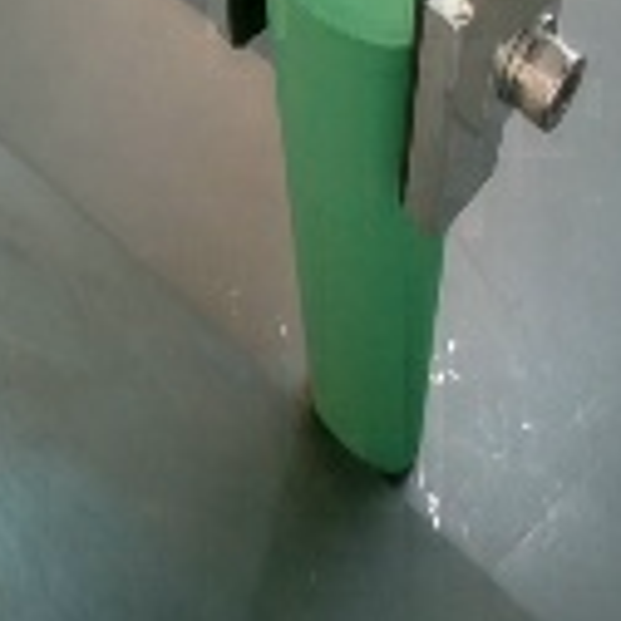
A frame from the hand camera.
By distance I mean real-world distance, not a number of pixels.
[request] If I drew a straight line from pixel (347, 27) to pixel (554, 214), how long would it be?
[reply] Roughly 0.191m.
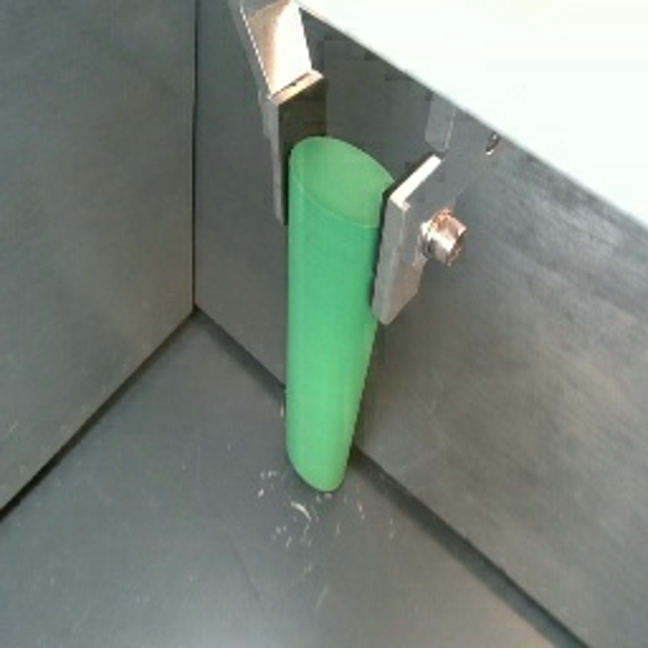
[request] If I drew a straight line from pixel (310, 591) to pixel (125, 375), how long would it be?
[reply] Roughly 0.156m.
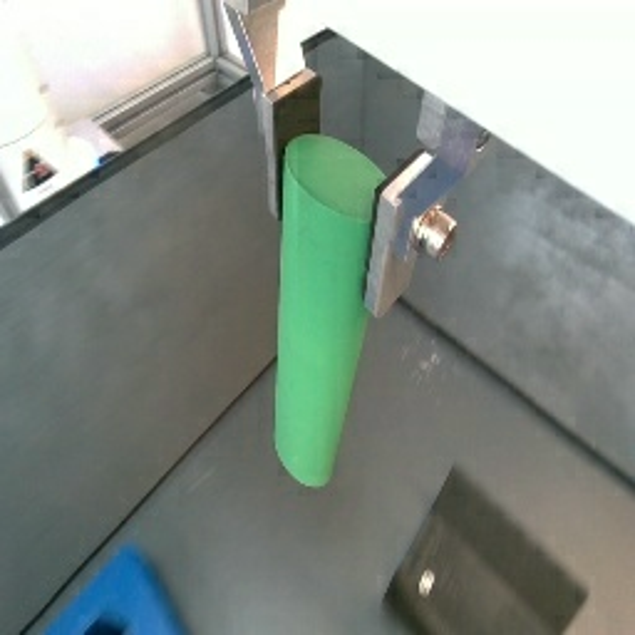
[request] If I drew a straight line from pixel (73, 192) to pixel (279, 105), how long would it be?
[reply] Roughly 0.301m.
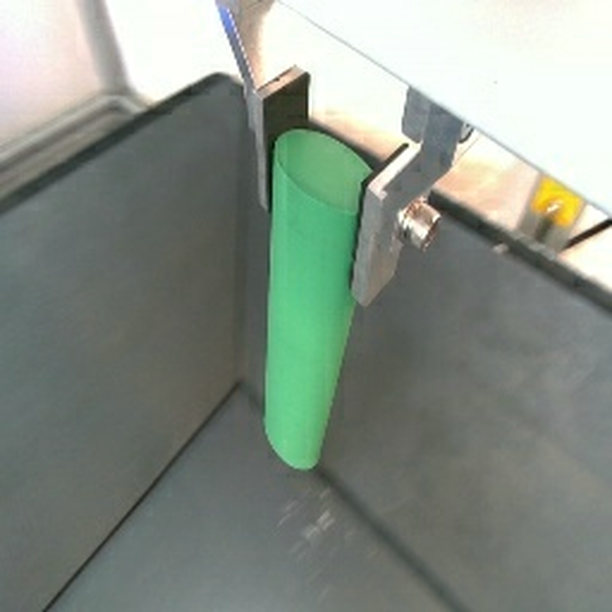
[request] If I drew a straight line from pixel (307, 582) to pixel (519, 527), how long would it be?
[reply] Roughly 0.169m.
